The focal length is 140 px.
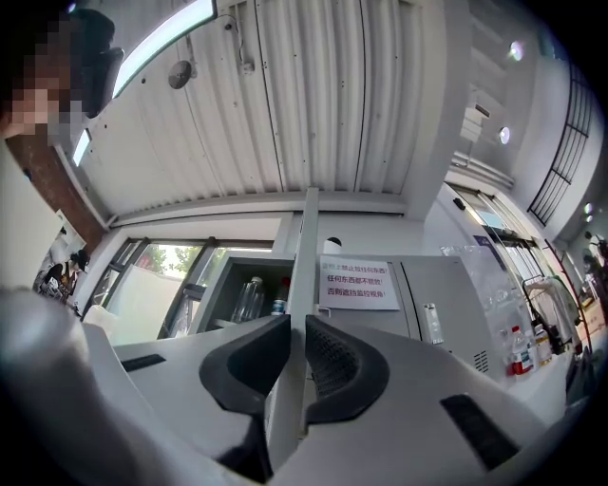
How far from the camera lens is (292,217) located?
4.356ft

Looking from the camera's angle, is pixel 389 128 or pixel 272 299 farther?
pixel 389 128

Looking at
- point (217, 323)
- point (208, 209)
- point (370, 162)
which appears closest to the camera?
point (217, 323)

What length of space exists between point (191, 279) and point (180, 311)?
1.126ft

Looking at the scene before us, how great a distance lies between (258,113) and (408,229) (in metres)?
1.65

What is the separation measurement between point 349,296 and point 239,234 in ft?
4.83

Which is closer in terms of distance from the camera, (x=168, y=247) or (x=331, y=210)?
(x=331, y=210)

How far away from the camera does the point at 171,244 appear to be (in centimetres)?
171.0

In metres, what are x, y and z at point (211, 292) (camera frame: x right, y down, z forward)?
(-0.290, 0.156, 0.400)

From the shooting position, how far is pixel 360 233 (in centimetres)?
117.2

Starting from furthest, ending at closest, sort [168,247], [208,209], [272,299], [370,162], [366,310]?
[168,247] → [208,209] → [370,162] → [272,299] → [366,310]

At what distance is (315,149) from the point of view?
1.12 meters

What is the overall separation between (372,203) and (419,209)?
47.8cm

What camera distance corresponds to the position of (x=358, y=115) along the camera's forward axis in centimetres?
86.2

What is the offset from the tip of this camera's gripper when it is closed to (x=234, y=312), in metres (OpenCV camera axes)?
(-0.218, 0.174, 0.313)

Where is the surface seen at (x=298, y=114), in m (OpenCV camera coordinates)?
(-0.031, -1.023, 0.909)

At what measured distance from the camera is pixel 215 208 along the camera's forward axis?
4.653 feet

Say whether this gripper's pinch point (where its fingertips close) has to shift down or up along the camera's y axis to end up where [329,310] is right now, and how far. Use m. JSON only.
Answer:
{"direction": "down", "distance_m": 0.106}

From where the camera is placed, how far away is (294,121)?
37.66 inches

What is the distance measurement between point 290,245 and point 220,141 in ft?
3.87

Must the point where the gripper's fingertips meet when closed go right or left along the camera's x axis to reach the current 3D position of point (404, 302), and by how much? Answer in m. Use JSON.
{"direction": "right", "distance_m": 0.283}

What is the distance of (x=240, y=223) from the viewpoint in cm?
142.3

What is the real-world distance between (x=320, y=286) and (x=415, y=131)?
1.49m

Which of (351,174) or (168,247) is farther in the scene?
(168,247)

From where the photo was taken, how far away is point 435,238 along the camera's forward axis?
3.500 feet

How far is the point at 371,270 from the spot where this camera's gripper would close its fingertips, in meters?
0.36

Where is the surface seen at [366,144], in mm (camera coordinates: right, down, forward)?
(543, -848, 1029)
